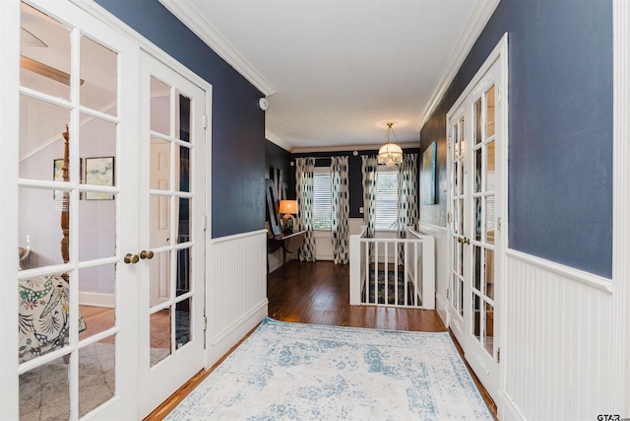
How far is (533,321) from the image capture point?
1.38m

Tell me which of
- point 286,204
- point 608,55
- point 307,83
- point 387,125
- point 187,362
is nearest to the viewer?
point 608,55

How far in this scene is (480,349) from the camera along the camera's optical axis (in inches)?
82.2

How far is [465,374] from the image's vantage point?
84.0 inches

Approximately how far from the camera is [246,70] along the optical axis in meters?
2.83

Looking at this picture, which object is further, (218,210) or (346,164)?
(346,164)

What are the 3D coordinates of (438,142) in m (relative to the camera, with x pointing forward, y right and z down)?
(3.67, 1.45, -0.80)

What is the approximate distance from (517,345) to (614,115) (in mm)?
1146

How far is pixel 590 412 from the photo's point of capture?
39.8 inches

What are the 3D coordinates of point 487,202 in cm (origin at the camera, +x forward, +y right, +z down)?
(202, 111, -5)

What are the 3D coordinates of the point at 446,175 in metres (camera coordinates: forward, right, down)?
(3.19, 1.33, -0.36)

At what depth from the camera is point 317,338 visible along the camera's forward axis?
107 inches

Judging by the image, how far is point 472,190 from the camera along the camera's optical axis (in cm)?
229

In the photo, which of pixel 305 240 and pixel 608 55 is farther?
pixel 305 240

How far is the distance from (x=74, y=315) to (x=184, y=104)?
54.2 inches

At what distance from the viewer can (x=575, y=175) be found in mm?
1097

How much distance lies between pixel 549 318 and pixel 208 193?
2.08 metres

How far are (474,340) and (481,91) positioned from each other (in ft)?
5.60

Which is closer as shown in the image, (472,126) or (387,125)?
(472,126)

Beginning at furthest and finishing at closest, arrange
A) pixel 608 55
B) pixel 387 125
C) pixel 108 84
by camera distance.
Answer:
pixel 387 125 → pixel 108 84 → pixel 608 55

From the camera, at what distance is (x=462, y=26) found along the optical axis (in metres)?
2.17

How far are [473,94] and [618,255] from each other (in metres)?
1.68

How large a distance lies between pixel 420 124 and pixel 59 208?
182 inches
